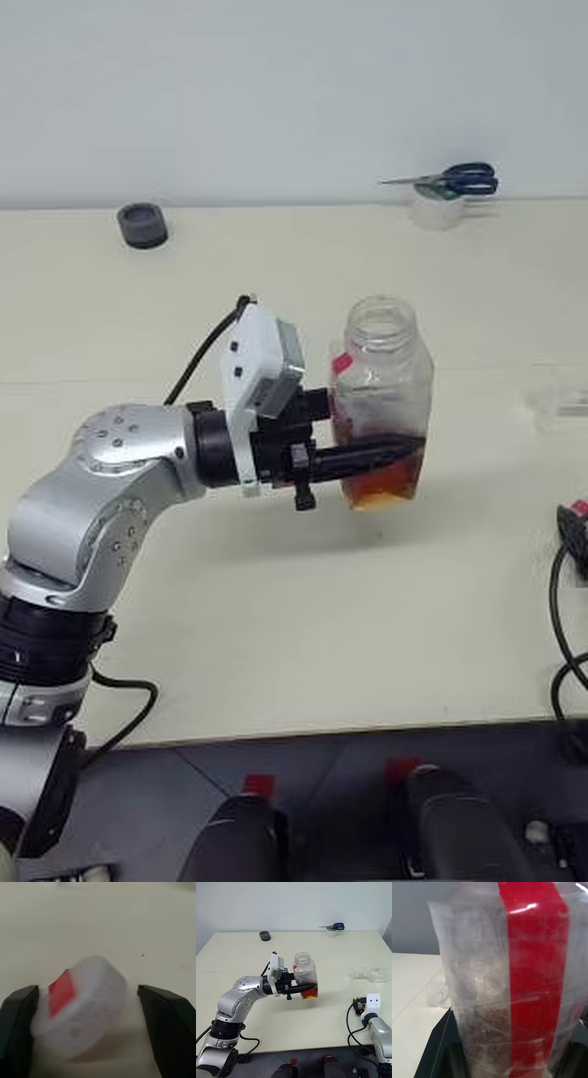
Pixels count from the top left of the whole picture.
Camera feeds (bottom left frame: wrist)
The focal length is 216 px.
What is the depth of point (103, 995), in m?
0.07
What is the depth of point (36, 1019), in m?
0.08
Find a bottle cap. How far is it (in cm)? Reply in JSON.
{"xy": [78, 1004], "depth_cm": 7.1}
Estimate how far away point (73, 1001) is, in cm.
7.2
